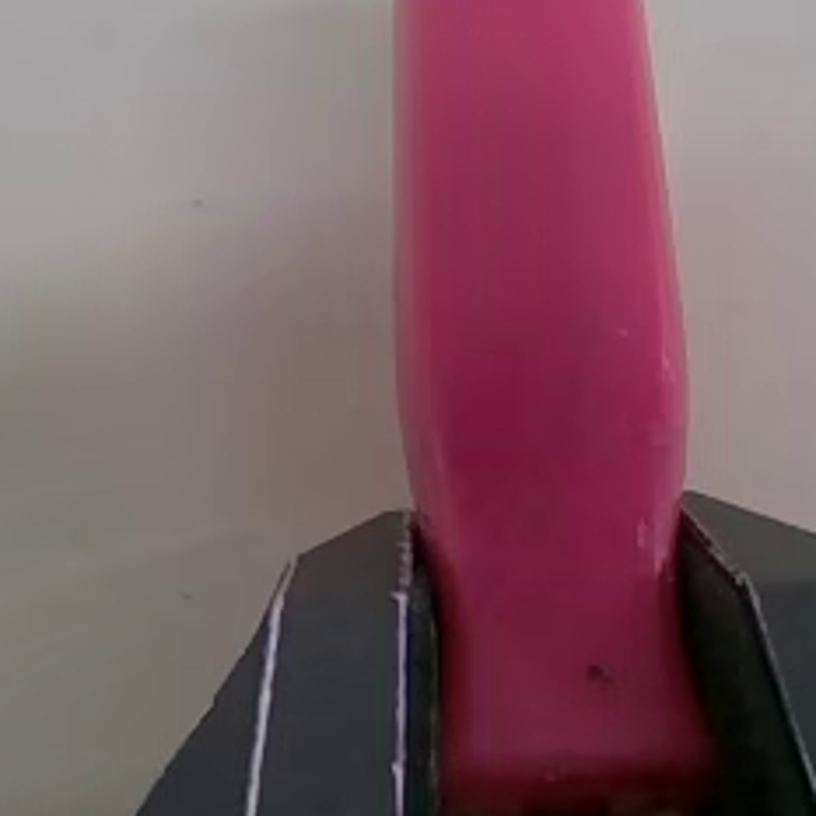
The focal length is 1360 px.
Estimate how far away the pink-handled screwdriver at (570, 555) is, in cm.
8.6
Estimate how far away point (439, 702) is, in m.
0.081
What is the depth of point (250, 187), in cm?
12.7
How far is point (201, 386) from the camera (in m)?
0.114
